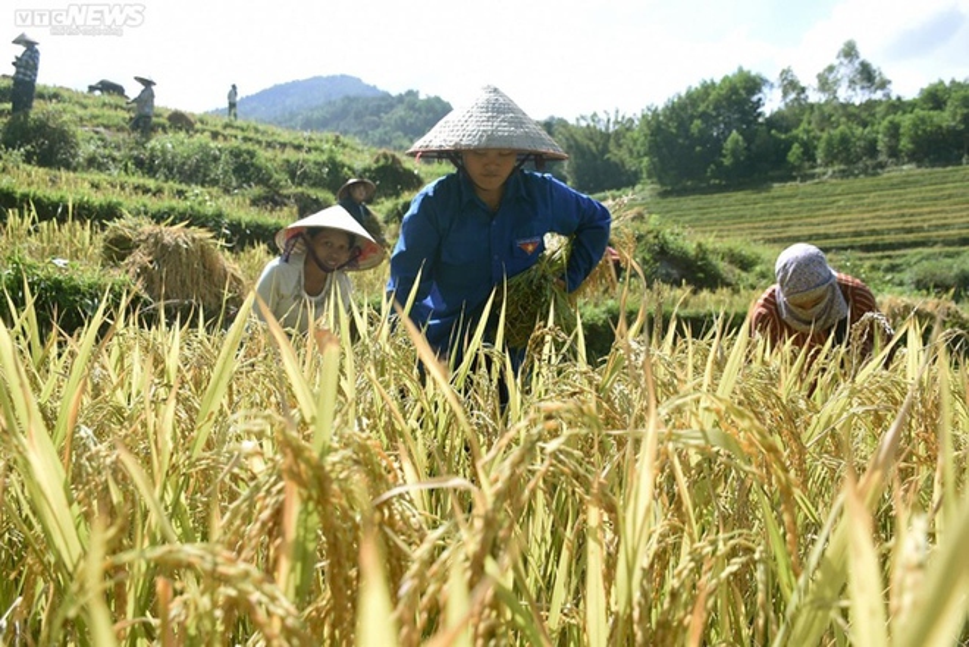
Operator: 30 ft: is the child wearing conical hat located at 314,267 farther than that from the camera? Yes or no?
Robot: no
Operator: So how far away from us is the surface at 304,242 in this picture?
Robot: approx. 14 ft
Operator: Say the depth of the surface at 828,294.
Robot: approx. 12 ft
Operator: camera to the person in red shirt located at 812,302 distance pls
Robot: approx. 12 ft
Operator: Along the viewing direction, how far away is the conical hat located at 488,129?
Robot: approx. 11 ft
